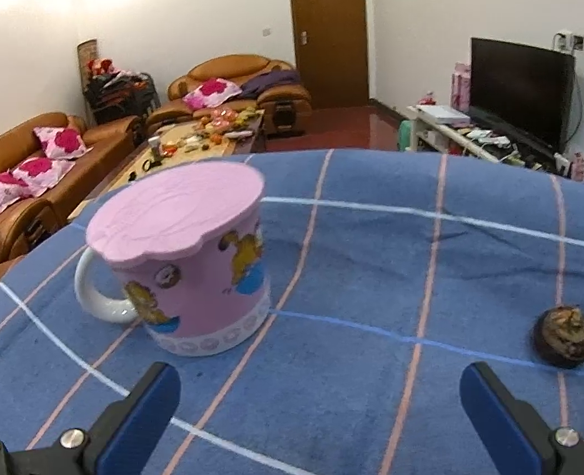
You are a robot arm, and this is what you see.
As for the TV at (523, 92) and the blue checked tablecloth at (384, 250), the farther away is the TV.
Between the pink mug at (195, 267) and the spot at pixel (313, 37), the one more in the foreground is the pink mug at (195, 267).
The distance from the camera to the spot at pixel (247, 335) is 19 centimetres.
The range from the camera to the spot at pixel (241, 24) is 340 centimetres.
